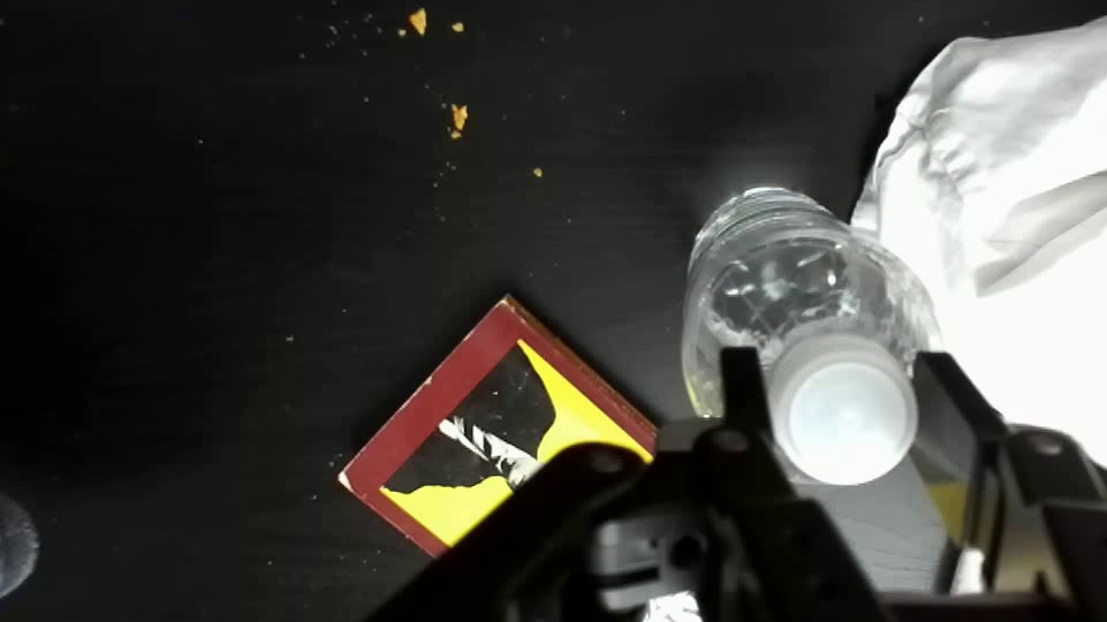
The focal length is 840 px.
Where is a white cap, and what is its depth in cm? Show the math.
Pixel: (843, 406)
Endpoints: (828, 334), (858, 482)
Span in the image = √((858 − 828)² + (482 − 334)²) = 151 px
Physical span ≈ 3.0 cm
Depth = focal length × physical span / span in the image = 840 × 3.0 / 151 = 16.7 cm
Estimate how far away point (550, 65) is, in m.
0.335
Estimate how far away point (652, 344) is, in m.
0.360
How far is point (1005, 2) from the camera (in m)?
0.326
